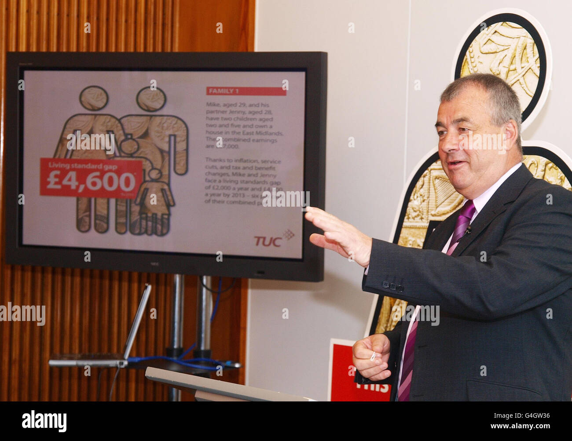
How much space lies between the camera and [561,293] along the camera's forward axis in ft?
5.50

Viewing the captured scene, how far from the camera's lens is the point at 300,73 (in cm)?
282

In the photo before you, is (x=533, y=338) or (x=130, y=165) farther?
(x=130, y=165)

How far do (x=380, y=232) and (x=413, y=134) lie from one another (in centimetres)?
50

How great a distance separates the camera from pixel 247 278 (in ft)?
9.70

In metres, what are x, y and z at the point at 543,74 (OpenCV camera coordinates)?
(1.02, -0.58, 2.42)

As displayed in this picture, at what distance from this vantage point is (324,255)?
3.18 metres

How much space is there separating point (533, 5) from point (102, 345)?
286cm

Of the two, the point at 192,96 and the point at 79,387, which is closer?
the point at 192,96

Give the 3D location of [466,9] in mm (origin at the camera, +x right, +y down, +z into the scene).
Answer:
(794, -931, 2678)

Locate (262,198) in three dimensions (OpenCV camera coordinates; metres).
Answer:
(-0.11, -0.11, 2.87)

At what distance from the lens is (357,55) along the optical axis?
10.1 feet

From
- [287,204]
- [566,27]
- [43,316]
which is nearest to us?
[566,27]

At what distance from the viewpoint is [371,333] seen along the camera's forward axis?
2.95 metres

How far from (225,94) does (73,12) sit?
1.29 meters

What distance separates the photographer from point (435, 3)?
2781 mm

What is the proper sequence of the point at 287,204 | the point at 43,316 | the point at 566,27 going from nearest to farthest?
the point at 566,27 → the point at 287,204 → the point at 43,316

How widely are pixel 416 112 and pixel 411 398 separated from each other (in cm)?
148

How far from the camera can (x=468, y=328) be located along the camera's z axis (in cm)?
177

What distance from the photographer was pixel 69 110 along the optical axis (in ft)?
10.0

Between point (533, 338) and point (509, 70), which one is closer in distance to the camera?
point (533, 338)

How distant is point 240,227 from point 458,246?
128cm

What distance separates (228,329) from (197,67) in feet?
4.97
